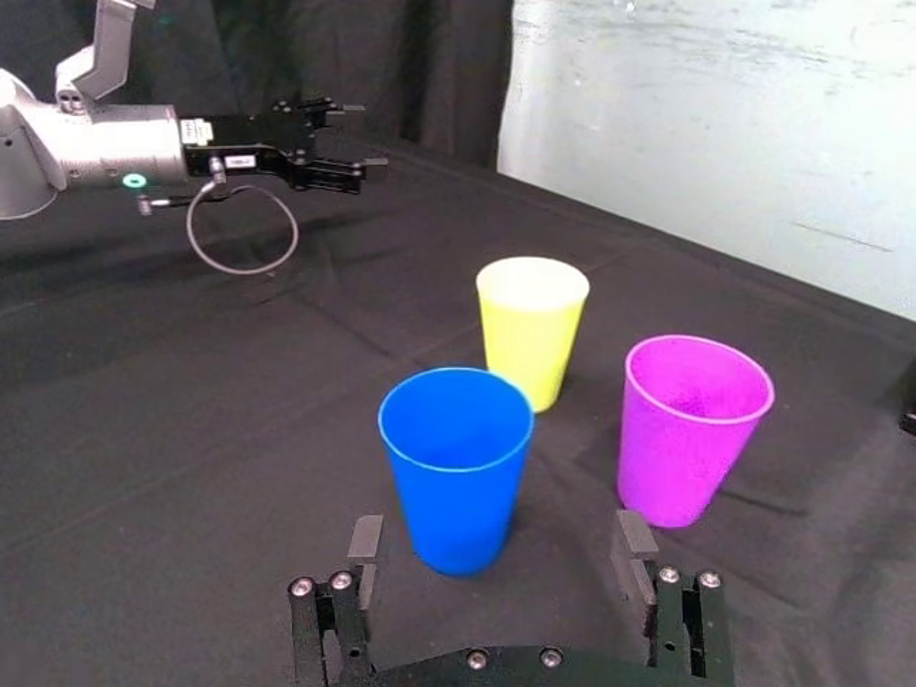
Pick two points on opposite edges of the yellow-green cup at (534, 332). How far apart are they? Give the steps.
Real size ~ 5.7 cm
Edge pixels: (479, 317), (574, 344)
Apparent size = sqrt((574 - 479)**2 + (344 - 317)**2) = 99 px
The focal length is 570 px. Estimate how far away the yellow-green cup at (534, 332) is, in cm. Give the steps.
Distance = focal length * real size / apparent size = 570 * 5.7 / 99 = 32.8 cm
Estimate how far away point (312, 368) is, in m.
0.393
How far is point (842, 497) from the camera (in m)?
0.301
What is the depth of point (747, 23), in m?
0.691
